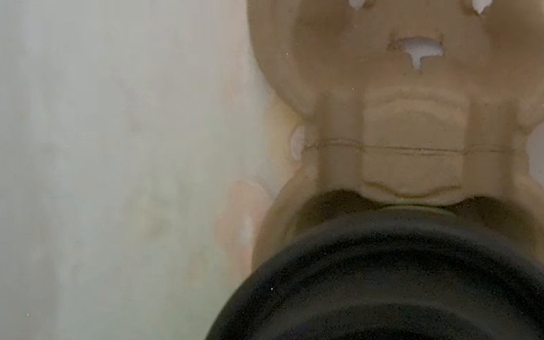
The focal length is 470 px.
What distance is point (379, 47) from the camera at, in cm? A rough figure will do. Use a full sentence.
The camera is separated from point (379, 47) by 14cm.
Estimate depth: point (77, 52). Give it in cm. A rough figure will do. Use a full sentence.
The camera is separated from point (77, 52) by 19cm.
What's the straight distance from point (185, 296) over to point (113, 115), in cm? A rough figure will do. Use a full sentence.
From point (185, 296) to point (113, 115) it is 7cm.
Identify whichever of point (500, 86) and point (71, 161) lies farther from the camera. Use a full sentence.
Of point (500, 86) and point (71, 161), the one farther from the camera is point (71, 161).
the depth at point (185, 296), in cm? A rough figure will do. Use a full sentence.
Looking through the camera, point (185, 296) is about 19cm away.
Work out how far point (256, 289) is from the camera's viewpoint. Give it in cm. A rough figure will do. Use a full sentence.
The z-distance from the camera to point (256, 289) is 8cm.
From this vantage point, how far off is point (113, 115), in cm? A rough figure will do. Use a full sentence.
The z-distance from the camera to point (113, 115) is 19cm.
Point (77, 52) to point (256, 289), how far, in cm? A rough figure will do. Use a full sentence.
Between point (77, 52) and point (256, 289), the distance is 14cm.
